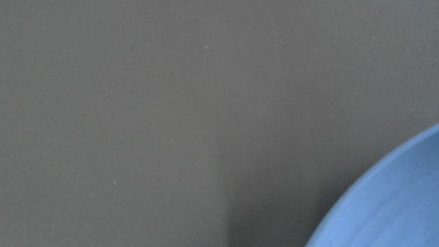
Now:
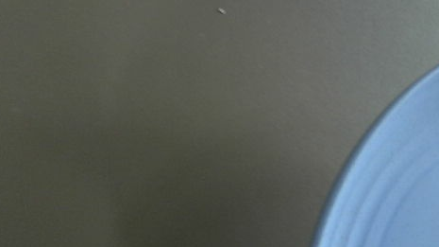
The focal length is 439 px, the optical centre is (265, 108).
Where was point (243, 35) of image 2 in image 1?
out of view
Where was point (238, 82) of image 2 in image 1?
out of view
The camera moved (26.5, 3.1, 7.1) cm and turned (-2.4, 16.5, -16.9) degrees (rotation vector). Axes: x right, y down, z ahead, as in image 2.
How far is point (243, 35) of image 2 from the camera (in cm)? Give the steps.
In image 1: out of view, so can't triangulate
Depth: about 22.9 cm
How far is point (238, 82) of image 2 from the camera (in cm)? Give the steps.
In image 1: out of view, so can't triangulate
Depth: about 22.8 cm
